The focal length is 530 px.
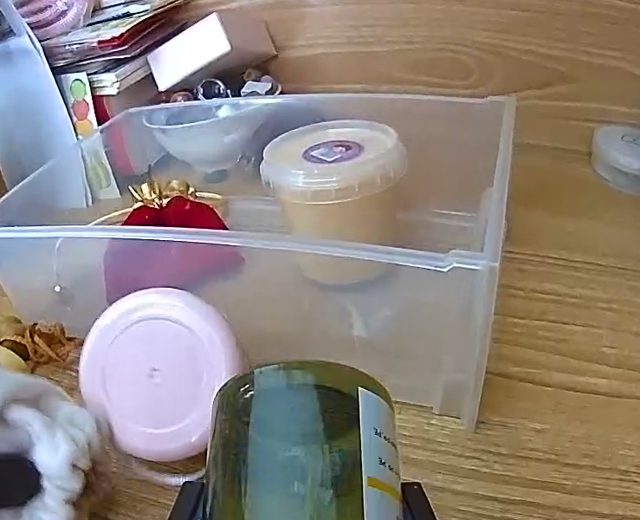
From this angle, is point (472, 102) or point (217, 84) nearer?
point (472, 102)

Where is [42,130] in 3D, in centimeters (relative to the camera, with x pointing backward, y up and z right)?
(-38.4, 11.4, -21.8)

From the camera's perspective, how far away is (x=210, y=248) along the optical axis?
0.185m

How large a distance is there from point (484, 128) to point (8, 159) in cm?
38.3

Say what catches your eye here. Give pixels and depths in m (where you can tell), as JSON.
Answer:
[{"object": "red pouch", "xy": [177, 219]}, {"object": "green bottle", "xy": [297, 502], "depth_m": 0.086}, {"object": "lidded cream tub", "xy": [337, 182], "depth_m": 0.230}, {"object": "clear plastic bin", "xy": [465, 276]}]

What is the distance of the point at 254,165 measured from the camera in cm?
35.2

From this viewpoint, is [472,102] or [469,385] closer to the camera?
[469,385]

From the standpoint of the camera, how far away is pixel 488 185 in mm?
299

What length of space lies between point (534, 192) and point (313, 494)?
0.306 meters

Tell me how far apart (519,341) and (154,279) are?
160mm

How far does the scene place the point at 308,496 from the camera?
3.38 inches

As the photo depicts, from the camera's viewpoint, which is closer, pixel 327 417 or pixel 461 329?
pixel 327 417

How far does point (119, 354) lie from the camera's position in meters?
0.174

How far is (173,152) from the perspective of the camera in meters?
0.376

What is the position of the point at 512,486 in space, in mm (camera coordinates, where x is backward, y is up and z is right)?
(-169, -77, 70)

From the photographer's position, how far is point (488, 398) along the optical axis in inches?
8.04

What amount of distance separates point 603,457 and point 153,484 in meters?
0.174

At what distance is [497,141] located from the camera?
281 mm
